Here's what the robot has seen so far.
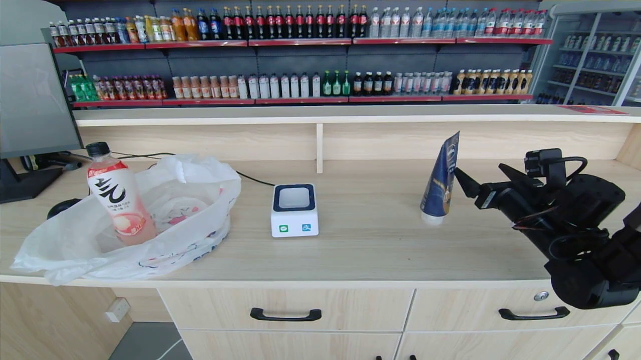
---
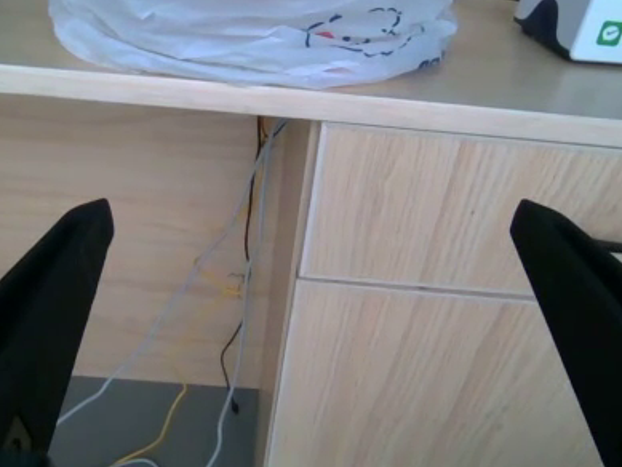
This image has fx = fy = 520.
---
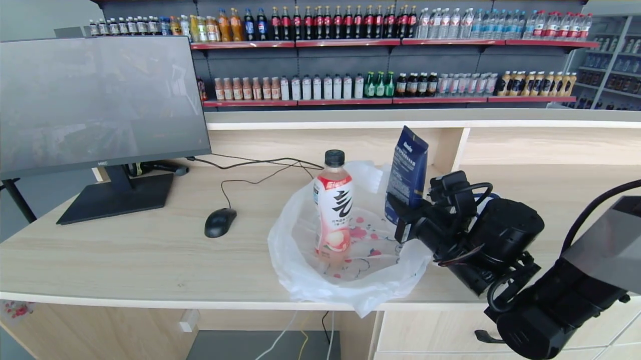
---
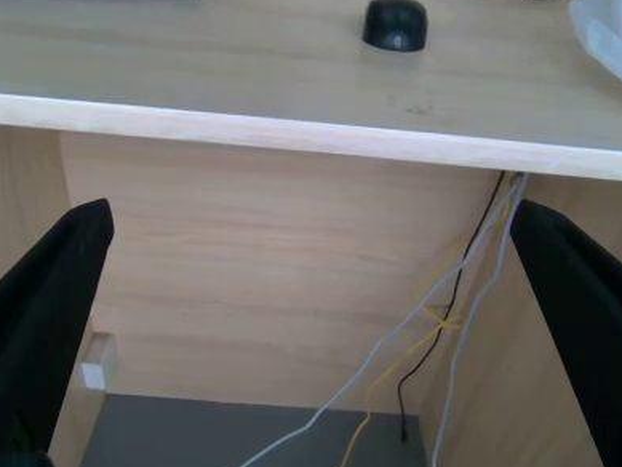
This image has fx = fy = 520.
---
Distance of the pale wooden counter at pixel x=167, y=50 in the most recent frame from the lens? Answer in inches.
13.5 inches
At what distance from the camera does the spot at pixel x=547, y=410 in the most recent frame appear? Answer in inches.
27.5 inches
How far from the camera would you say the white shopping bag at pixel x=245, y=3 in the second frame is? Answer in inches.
10.4 inches
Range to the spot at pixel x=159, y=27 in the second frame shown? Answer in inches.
10.5 inches
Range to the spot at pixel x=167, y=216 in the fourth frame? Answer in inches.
32.6 inches
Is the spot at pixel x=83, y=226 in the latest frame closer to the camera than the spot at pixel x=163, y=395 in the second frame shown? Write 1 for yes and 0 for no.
1
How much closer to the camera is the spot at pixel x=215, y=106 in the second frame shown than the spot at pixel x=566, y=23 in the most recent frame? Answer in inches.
8.0 inches
